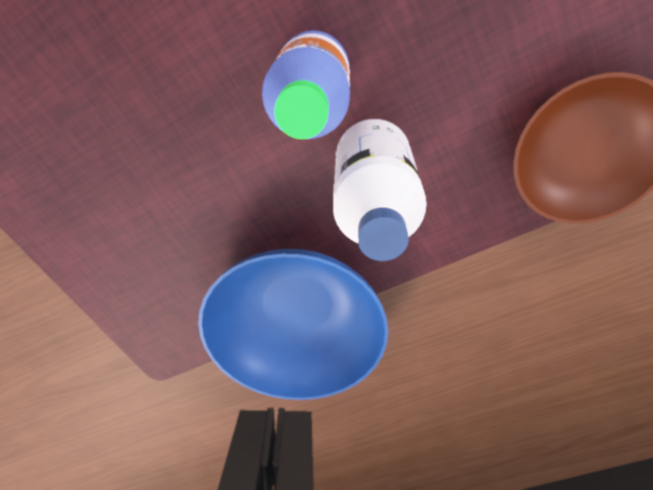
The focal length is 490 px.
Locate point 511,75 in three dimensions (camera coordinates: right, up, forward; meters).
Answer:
(0.140, 0.129, 0.373)

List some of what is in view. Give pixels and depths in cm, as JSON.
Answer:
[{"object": "bottle", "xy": [308, 86], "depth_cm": 26.9}, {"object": "bowl", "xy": [293, 325], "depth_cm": 50.2}]

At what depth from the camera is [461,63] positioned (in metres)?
0.37

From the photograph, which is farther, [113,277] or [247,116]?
[113,277]

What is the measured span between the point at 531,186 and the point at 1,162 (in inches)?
17.72

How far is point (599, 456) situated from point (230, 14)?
0.63 m

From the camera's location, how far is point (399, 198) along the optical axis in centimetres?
30.3

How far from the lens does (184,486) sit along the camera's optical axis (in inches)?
25.98

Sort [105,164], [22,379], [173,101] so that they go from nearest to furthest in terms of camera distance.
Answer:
[173,101]
[105,164]
[22,379]

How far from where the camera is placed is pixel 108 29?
0.37m

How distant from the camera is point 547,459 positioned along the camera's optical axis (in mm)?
604

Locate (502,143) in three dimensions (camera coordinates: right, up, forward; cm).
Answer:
(14.3, 8.3, 40.0)

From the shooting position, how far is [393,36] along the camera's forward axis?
1.187 feet

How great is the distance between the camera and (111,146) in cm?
41.4

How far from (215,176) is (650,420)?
21.64 inches

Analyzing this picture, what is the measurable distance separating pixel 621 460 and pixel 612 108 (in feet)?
1.48

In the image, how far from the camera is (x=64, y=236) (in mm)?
462

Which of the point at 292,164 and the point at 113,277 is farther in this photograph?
the point at 113,277
